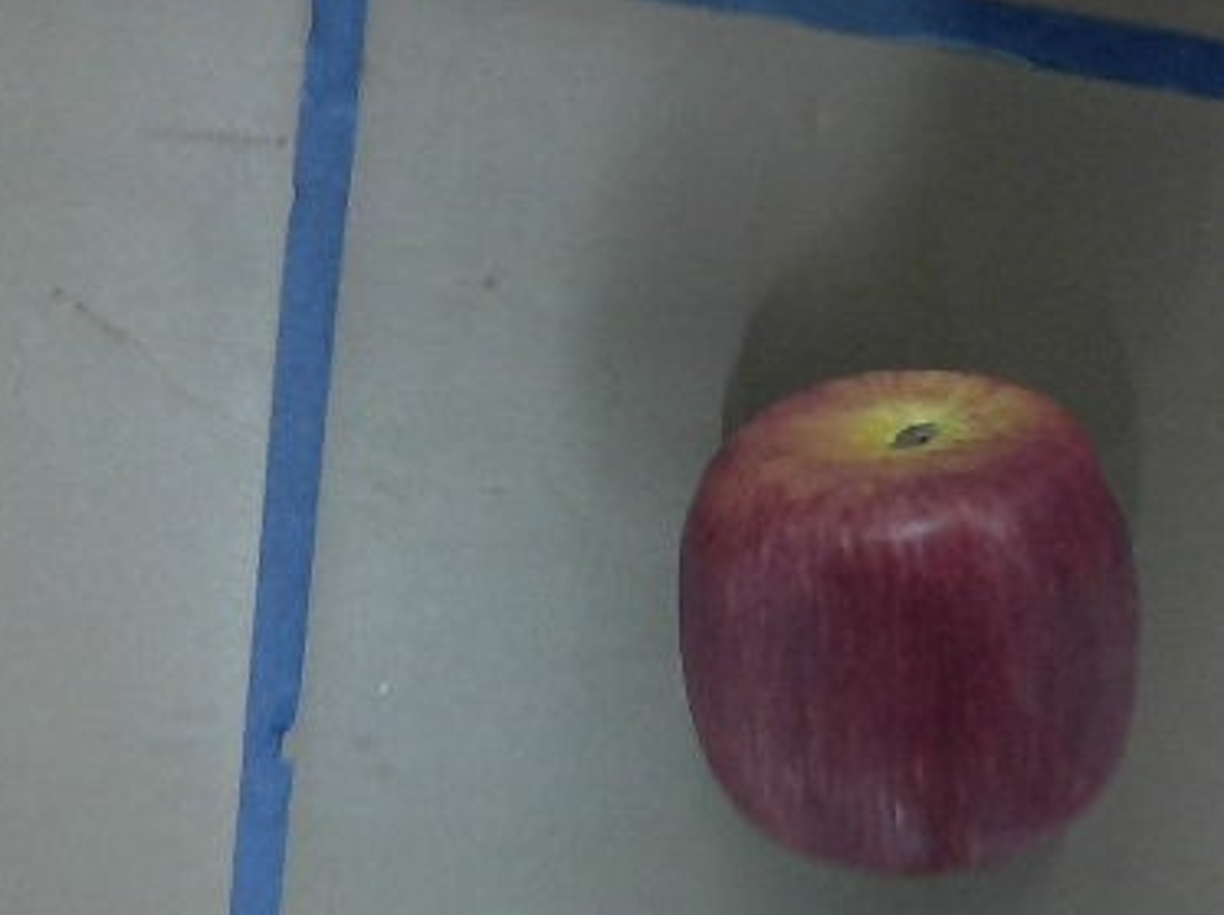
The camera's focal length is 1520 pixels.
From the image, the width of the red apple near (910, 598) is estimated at three inches.
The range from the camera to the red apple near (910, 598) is nine inches.
